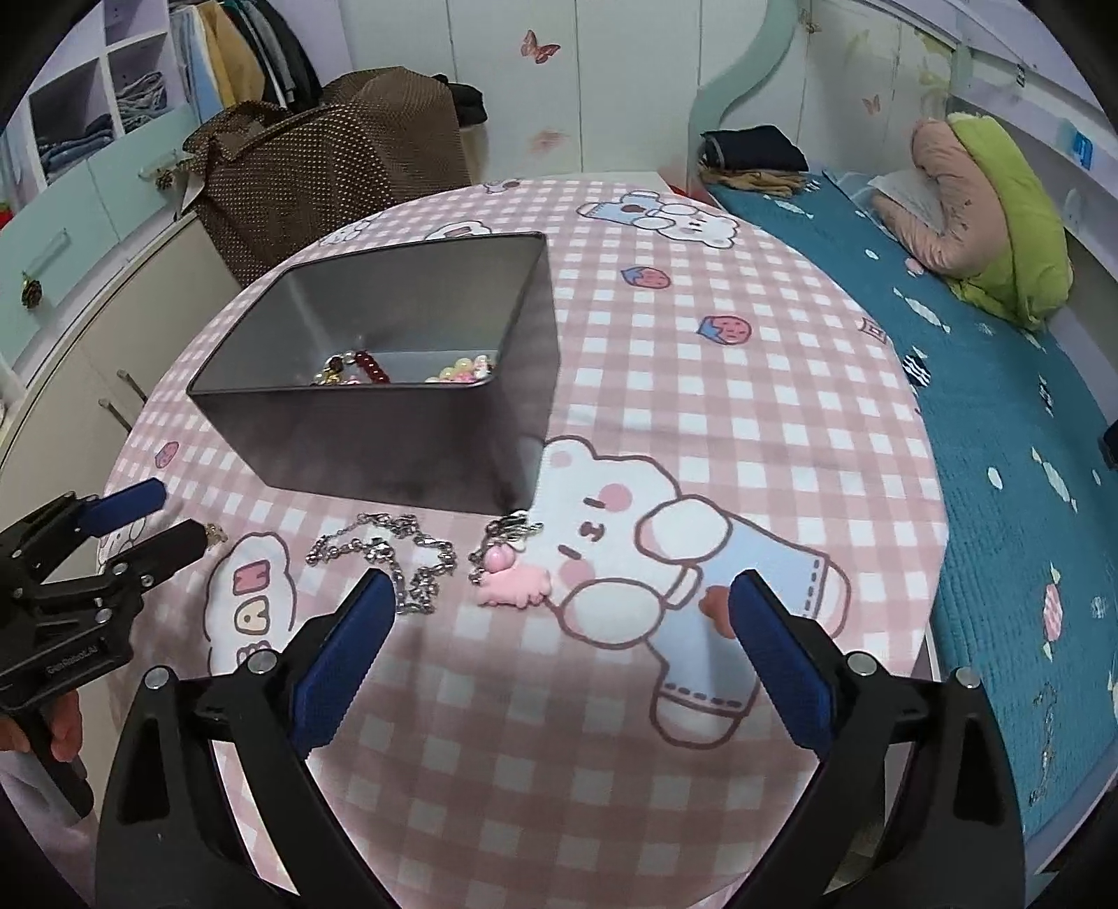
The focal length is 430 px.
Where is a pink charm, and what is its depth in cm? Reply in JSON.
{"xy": [522, 585], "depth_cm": 14.3}
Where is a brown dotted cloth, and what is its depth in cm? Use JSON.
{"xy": [285, 178], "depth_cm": 59.8}
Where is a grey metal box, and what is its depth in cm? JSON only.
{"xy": [417, 443], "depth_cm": 13.2}
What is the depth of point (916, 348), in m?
0.608
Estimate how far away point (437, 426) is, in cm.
12.3
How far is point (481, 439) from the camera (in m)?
0.126
